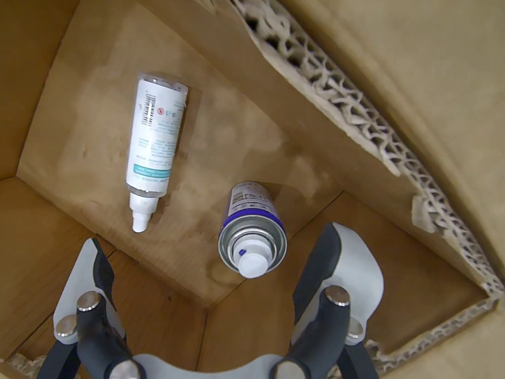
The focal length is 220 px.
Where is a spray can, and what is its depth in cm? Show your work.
Location: (252, 237)
Edge pixels: (218, 243), (278, 217)
Apparent size = sqrt((278 - 218)^2 + (243 - 217)^2) = 65 px
Physical size ≈ 4.2 cm
Distance from the camera = focal length * physical size / apparent size = 220 * 4.2 / 65 = 14.2 cm
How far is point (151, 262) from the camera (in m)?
0.270
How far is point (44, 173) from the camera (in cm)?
23.5
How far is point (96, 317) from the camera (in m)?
0.073
